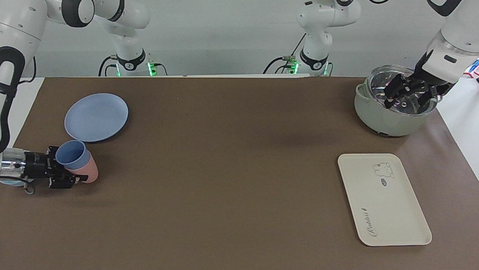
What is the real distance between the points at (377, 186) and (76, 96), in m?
1.152
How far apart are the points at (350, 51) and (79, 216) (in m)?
1.833
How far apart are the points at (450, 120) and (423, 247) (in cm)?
56.5
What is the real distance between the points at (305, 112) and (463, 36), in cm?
62.7
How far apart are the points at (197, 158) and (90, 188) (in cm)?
35.7
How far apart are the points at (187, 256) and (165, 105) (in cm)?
57.2
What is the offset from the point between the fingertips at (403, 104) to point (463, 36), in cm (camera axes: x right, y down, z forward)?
-2.1, -10.1, -21.5
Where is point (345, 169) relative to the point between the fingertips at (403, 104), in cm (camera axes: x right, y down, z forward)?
-5.0, 19.4, 24.0
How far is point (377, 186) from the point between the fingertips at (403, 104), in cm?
32.6
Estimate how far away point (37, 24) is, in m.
0.726
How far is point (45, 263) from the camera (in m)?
0.810
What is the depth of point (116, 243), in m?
0.847
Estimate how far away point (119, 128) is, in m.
1.076
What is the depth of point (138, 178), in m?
0.968
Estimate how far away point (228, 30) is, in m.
1.782
